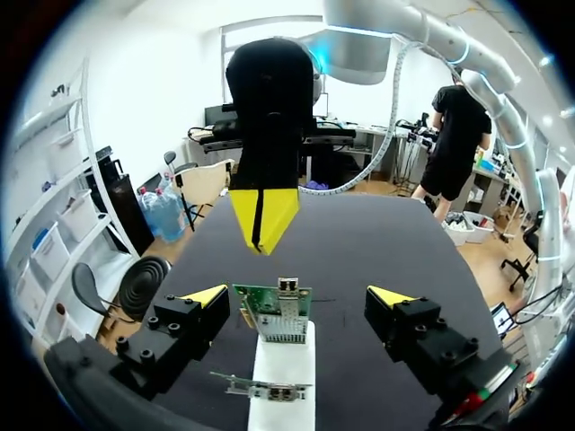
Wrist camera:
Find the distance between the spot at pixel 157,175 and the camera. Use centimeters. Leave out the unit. 182.1
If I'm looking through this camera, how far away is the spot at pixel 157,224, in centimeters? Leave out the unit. 143.1
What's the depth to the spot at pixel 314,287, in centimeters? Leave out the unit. 31.3
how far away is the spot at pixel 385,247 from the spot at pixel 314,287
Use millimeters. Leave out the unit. 192
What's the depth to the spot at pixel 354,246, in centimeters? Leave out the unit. 39.4
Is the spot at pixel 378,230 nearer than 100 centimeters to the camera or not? Yes.
